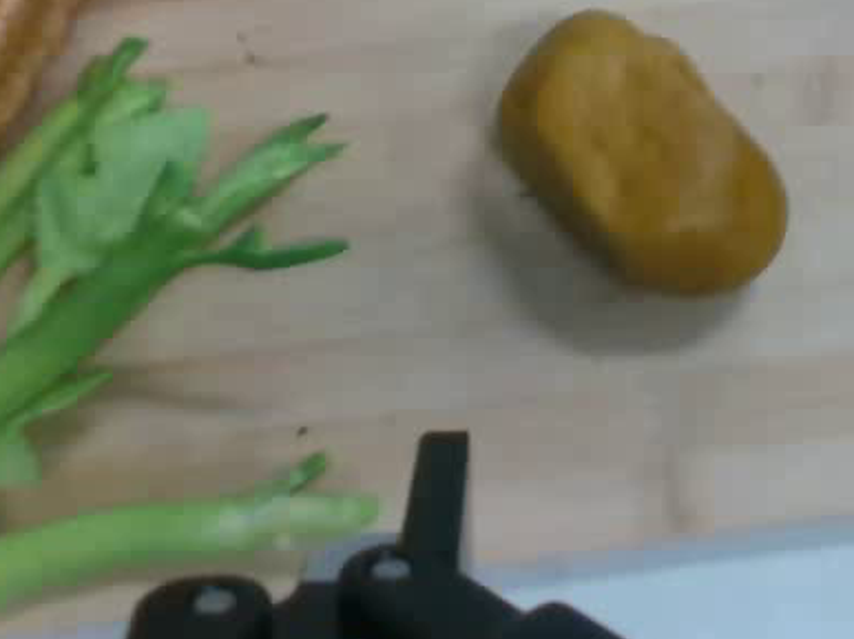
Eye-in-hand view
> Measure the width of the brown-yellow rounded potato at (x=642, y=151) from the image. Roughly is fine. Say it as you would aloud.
two inches
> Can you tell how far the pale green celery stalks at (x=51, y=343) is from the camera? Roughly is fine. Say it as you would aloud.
fourteen inches
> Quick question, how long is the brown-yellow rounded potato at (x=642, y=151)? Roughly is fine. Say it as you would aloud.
four inches
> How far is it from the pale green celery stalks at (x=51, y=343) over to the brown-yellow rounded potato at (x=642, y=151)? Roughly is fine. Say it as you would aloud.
six inches
